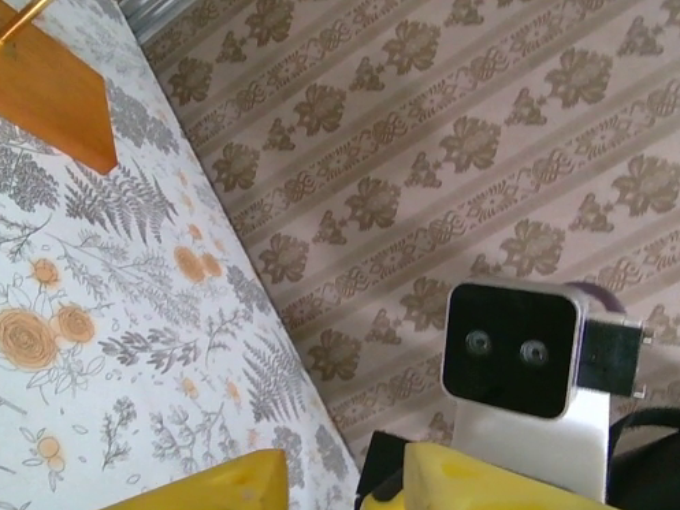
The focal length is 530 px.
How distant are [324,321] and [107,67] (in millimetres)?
382

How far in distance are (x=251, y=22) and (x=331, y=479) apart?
1.895ft

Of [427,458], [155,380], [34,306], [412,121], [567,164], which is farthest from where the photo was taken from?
[412,121]

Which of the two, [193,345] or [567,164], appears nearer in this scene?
[193,345]

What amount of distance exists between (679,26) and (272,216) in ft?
1.654

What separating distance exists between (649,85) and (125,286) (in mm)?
567

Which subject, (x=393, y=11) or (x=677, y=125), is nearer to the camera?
(x=677, y=125)

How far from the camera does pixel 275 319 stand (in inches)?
24.36

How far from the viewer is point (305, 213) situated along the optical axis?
68.6 cm

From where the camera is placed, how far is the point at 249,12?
71.7 centimetres

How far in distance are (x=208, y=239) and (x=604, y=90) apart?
0.464 m

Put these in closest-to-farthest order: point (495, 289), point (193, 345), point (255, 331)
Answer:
point (495, 289) → point (193, 345) → point (255, 331)

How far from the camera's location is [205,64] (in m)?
0.734

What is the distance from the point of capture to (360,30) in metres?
0.673

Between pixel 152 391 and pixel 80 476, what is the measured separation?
0.297 feet

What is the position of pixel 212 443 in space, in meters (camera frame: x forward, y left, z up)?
(0.399, 0.097, -0.144)

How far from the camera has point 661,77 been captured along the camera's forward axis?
0.576m

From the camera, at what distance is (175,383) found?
400 millimetres

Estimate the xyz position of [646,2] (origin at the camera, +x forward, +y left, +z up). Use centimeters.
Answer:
(58.3, -33.1, 27.3)

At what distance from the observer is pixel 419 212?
64.6 centimetres

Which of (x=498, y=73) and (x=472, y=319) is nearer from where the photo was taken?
(x=472, y=319)

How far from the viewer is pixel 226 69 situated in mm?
725

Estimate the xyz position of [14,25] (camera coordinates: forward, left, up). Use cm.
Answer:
(39.8, 24.2, 17.0)
